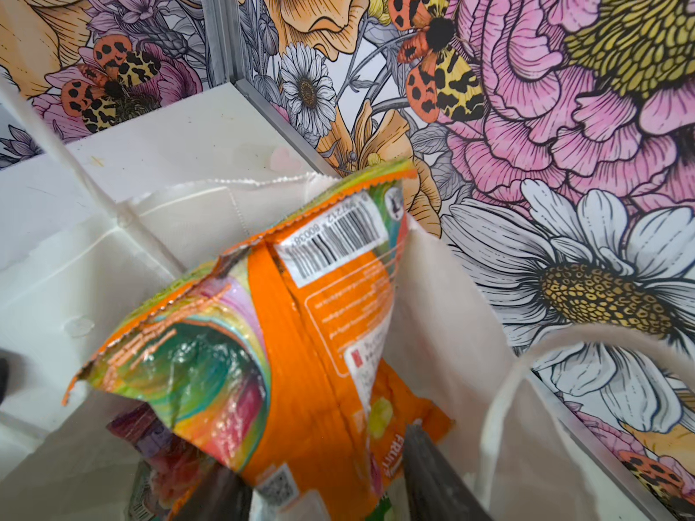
Which would the camera see as farther away: the point at (274,39) or the point at (196,423)? Reply in plain English.
=> The point at (274,39) is the farther one.
Which one is more distant from the lens: the point at (54,73) or the point at (547,100)? Reply in plain English.
=> The point at (54,73), it's more distant.
Please give distance of the point at (54,73) from the point at (555,107). A rough figure will do. Reply in plain English.
=> I'd say 59 cm.
How far away does the point at (577,97) sit from the point where this was shot? A rough figure will do. Reply in plain English.
=> 24 cm from the camera.
Judge whether the point at (555,107) lies more than 14 cm away from the camera.
=> Yes.
How far off is the point at (131,37) from whoever took this picture? A rough figure will do. Reply in plain English.
=> Estimated at 42 cm.
